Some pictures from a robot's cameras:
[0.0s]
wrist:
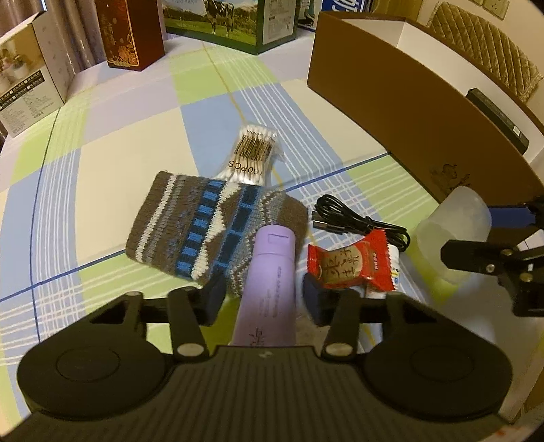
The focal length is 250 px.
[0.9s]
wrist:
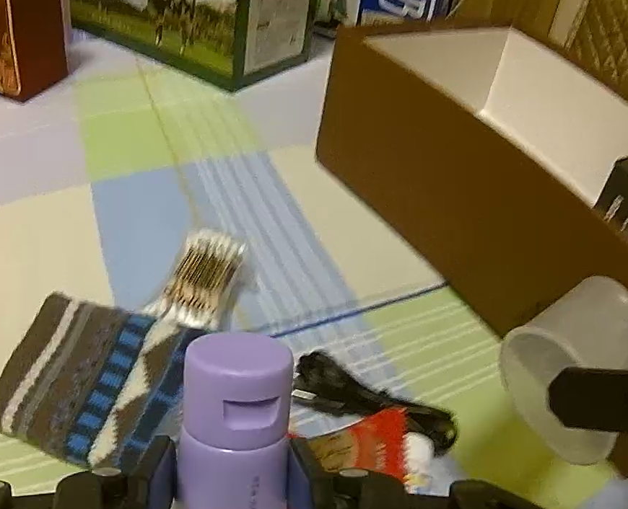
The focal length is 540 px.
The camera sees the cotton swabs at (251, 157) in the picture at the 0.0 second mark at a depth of 22.9 cm.
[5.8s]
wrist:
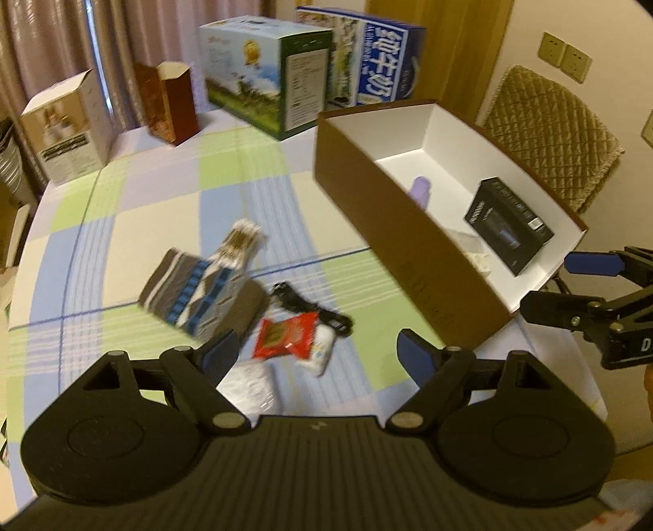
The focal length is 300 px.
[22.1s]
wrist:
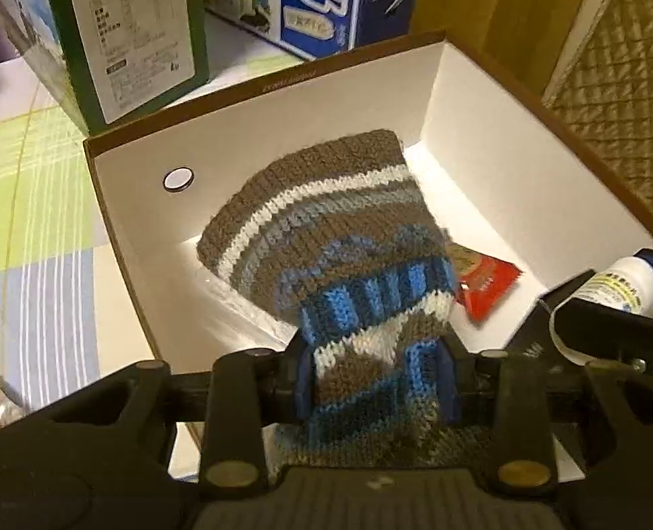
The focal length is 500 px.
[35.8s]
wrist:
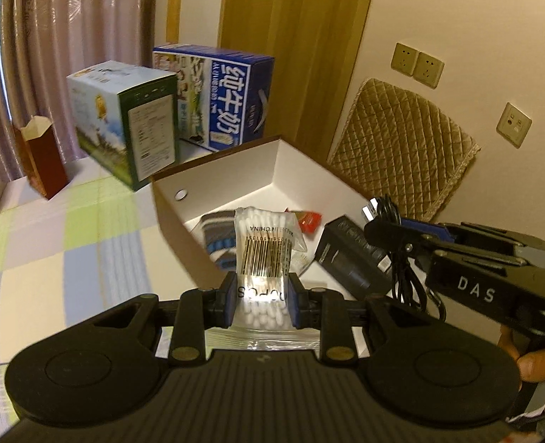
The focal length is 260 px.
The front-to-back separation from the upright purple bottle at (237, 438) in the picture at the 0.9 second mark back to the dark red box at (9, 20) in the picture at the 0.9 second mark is 27.2 cm.
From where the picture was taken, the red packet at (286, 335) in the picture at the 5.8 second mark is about 28.2 cm away.
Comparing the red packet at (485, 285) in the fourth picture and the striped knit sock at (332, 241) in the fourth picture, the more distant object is the red packet.
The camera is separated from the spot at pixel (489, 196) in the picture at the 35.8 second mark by 54.5 cm.
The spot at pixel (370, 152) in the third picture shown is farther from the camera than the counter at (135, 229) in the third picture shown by 9.4 cm.
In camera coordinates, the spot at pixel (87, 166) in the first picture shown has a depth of 24.7 cm.
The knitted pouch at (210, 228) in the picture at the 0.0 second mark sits 19.4 cm from the camera.
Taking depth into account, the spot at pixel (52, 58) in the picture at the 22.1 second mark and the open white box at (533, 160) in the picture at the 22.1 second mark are 36.6 cm apart.
